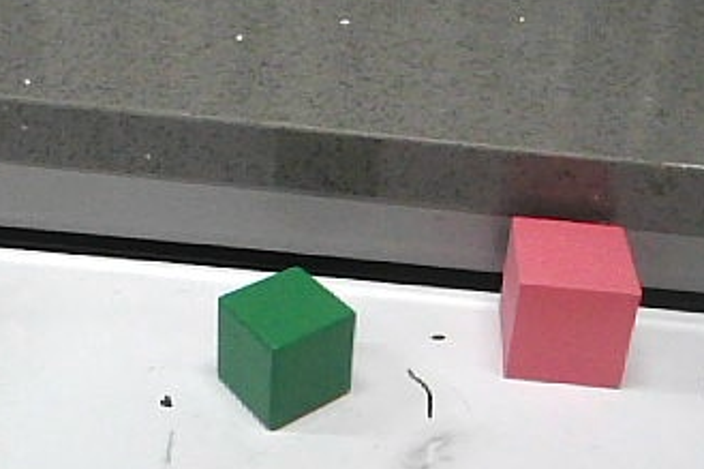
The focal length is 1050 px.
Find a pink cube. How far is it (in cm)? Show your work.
Pixel: (570, 279)
Endpoints: (562, 382), (578, 223)
Span in the image = √((578 − 562)² + (382 − 223)²) = 160 px
True span ≈ 8.2 cm
Depth = focal length × true span / span in the image = 1050 × 8.2 / 160 = 53.8 cm
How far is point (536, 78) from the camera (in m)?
0.64
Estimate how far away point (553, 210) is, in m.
0.57
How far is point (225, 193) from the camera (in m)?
0.58
